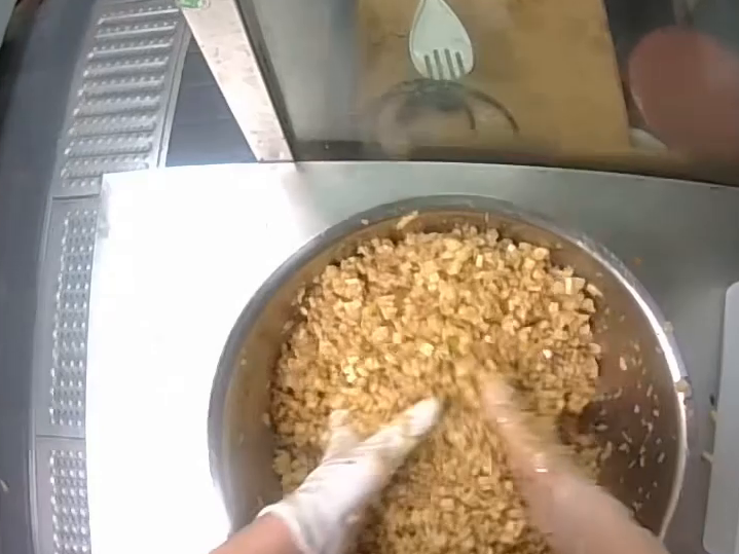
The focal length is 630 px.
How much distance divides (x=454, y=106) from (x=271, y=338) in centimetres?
51.9

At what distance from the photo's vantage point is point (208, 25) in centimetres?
37.5

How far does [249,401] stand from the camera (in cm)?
47.8

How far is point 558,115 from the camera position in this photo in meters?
0.860

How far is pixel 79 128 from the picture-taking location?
58.74 inches

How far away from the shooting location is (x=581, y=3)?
89.8 centimetres

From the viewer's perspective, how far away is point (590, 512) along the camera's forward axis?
400mm

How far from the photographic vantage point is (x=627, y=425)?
0.496 metres

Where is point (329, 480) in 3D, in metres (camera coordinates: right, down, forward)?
(-0.028, 0.133, 0.403)

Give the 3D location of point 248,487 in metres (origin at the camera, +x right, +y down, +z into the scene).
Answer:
(-0.095, 0.157, 0.458)

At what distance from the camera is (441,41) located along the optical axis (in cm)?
89.3

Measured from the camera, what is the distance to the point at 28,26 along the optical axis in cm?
154.8

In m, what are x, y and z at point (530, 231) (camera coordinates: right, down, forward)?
(0.126, -0.038, 0.488)
